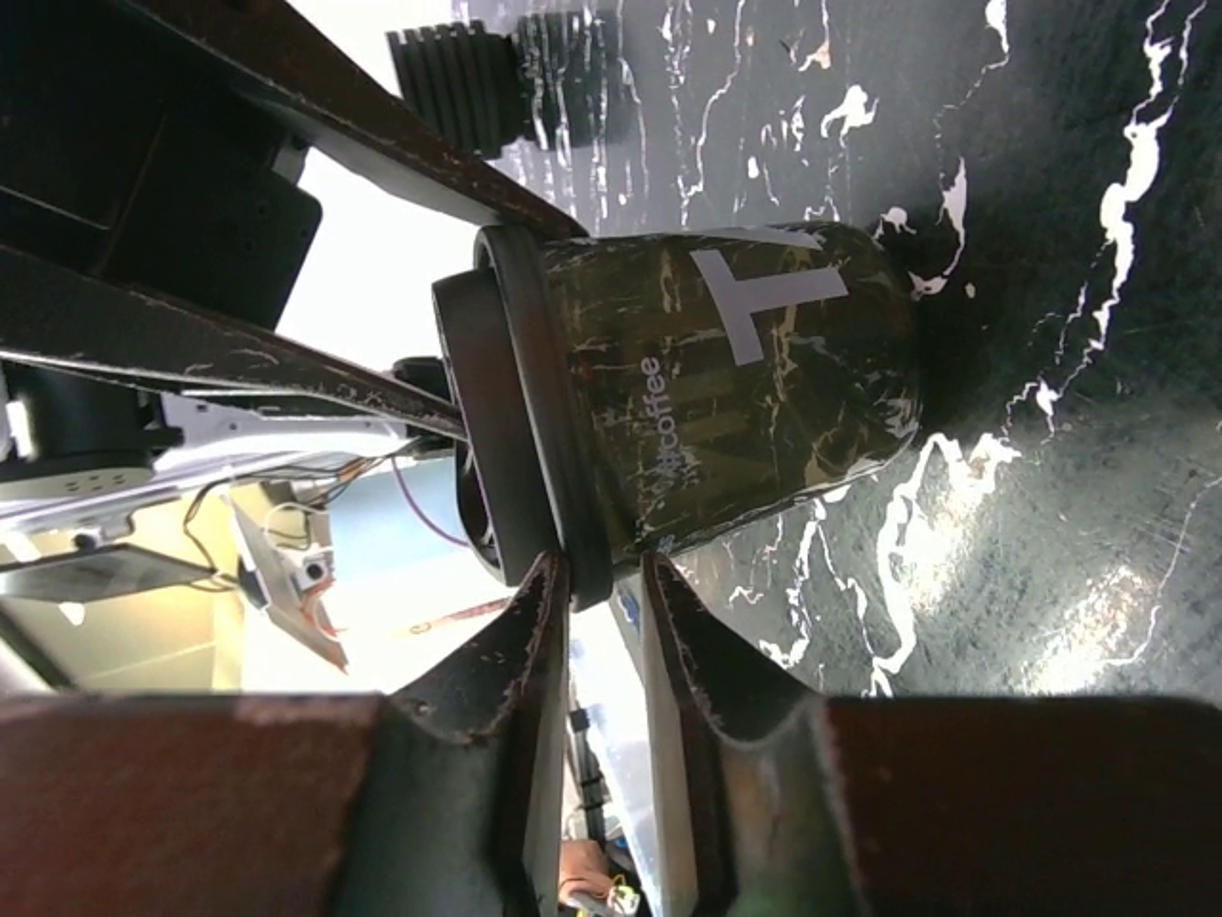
Check whether the lidless black cup measures more than 130 mm from side to side. Write 1 for yes and 0 for no. 0
